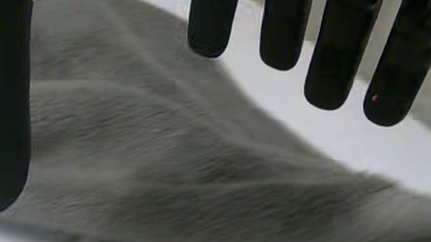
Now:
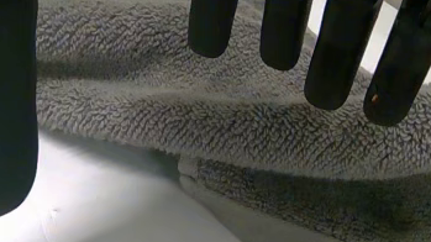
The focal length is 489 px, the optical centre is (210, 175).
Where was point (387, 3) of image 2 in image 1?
hidden
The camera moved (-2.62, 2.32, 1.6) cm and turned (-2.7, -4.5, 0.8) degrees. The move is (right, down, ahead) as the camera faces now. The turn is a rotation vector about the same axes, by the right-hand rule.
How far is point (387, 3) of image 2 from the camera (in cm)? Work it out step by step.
In image 1: hidden, so can't triangulate
Depth ≈ 66.4 cm
